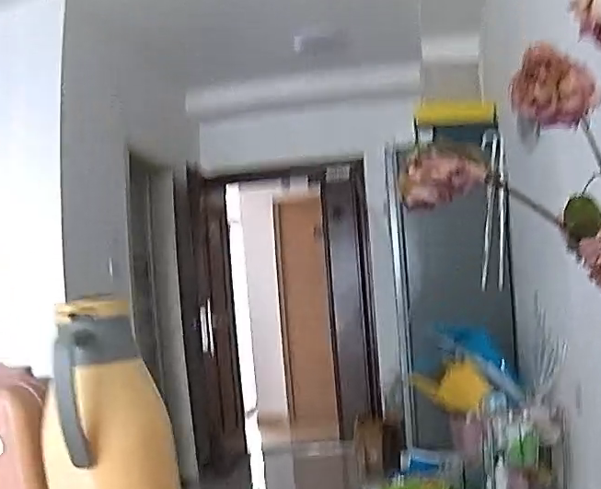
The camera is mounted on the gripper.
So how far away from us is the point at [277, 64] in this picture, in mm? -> Around 4606 mm.
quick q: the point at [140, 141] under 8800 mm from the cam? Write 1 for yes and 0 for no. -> 1
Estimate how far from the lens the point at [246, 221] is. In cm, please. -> That's 549.6 cm.
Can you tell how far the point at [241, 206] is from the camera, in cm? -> Roughly 551.1 cm.
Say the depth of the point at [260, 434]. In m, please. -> Somewhere near 5.213 m.
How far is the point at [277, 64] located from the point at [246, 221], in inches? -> They're about 55.1 in apart.
